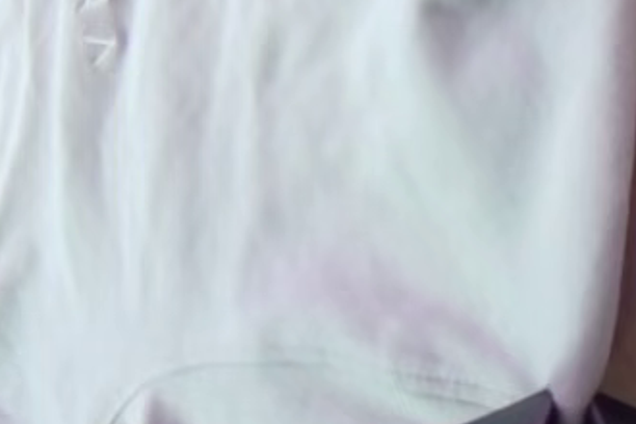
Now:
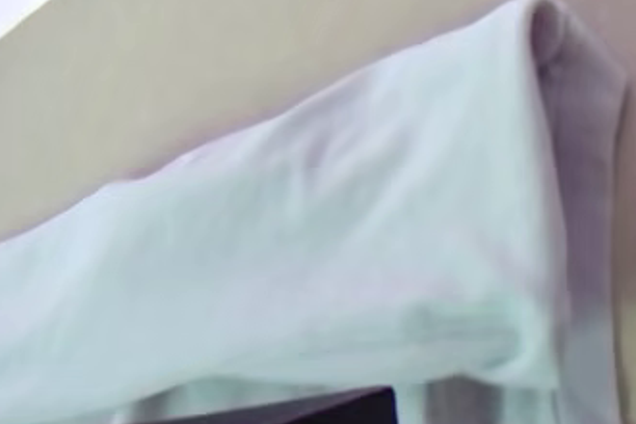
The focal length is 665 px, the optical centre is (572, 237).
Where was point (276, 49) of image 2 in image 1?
out of view
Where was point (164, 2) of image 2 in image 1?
out of view
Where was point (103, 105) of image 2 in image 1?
out of view
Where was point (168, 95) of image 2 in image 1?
out of view
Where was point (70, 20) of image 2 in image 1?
out of view
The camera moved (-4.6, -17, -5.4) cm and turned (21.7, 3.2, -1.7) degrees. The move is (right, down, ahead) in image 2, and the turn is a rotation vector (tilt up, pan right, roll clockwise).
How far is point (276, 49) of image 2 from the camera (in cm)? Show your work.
Same point in image 1: out of view, so can't triangulate
Estimated depth: about 26.2 cm
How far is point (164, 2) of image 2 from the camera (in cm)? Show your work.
Same point in image 1: out of view, so can't triangulate
Estimated depth: about 29.2 cm
